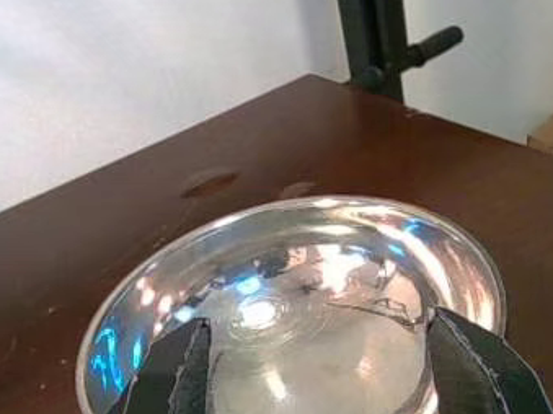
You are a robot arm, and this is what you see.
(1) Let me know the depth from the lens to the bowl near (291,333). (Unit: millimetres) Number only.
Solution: 289
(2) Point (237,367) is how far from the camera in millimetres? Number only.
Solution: 282
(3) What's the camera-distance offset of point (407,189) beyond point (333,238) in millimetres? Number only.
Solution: 124
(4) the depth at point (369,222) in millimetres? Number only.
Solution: 300
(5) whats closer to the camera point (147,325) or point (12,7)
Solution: point (147,325)
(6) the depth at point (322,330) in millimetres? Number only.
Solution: 286
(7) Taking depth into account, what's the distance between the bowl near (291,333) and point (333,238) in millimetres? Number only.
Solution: 48
